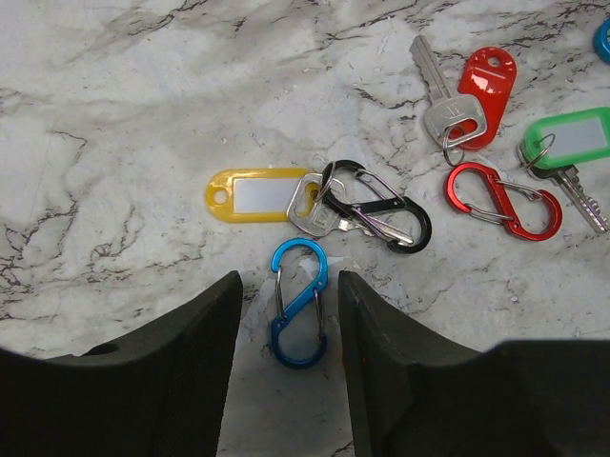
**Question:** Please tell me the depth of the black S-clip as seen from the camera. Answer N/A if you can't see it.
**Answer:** approximately 15.0 centimetres

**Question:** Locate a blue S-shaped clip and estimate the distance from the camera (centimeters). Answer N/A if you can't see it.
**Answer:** column 300, row 303, 15.1 centimetres

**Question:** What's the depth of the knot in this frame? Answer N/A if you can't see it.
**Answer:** N/A

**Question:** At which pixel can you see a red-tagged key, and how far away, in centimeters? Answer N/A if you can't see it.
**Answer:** column 481, row 81, 16.2 centimetres

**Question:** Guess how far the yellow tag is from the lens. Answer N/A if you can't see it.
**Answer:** approximately 15.5 centimetres

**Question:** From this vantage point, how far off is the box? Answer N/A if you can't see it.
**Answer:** N/A

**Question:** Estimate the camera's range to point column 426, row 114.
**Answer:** approximately 16.0 centimetres

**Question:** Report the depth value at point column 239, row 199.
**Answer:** approximately 15.5 centimetres

